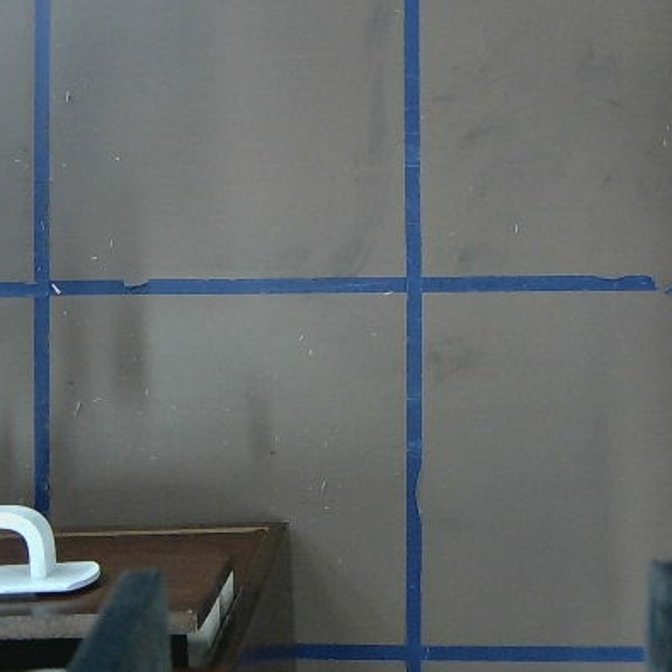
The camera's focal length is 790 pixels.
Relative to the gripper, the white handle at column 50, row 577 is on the left.
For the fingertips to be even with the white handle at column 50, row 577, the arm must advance two hundred seven millimetres.
